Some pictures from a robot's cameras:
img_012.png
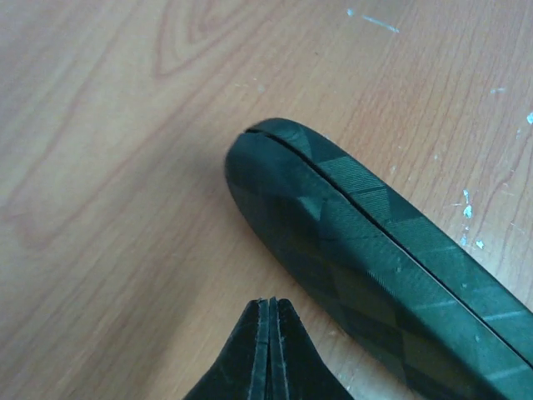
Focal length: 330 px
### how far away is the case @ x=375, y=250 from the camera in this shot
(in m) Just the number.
0.087

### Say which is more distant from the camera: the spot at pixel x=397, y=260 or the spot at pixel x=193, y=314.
spot at pixel x=193, y=314

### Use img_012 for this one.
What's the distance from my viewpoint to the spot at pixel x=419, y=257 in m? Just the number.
0.087

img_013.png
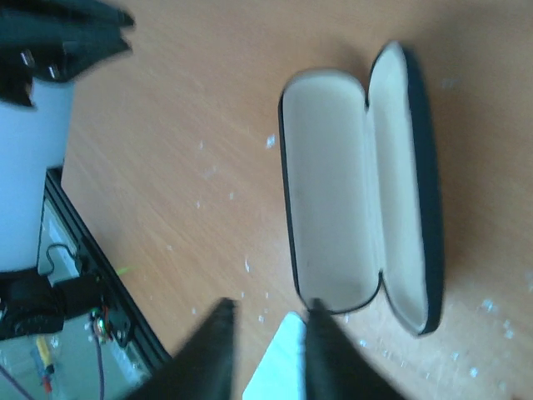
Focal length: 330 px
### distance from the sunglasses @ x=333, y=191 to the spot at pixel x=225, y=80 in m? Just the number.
0.165

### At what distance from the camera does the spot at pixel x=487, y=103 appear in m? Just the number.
0.179

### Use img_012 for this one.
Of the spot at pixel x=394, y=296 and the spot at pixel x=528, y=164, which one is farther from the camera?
spot at pixel x=528, y=164

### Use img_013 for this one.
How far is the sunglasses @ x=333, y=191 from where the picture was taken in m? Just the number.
0.217

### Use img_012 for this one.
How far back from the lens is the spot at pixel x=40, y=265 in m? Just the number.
0.123

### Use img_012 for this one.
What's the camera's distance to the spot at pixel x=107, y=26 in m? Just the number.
0.158

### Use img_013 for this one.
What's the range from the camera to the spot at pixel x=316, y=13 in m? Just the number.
0.241

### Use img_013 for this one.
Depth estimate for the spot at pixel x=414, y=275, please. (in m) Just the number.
0.176

